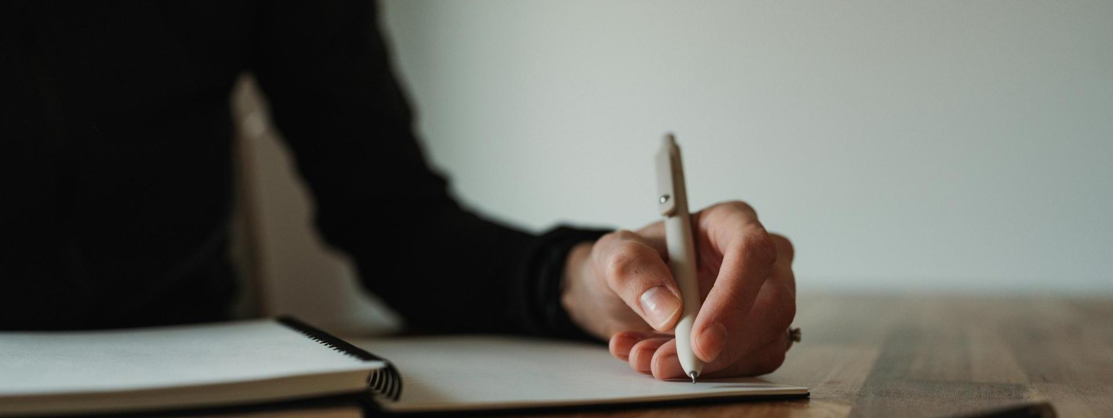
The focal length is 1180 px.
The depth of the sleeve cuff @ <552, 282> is 0.783 m.
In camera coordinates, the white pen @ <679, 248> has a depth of 0.612 m.
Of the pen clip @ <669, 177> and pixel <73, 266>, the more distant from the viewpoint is pixel <73, 266>.
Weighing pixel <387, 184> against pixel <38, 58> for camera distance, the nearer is pixel <38, 58>.
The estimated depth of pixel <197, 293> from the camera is 0.946 m.
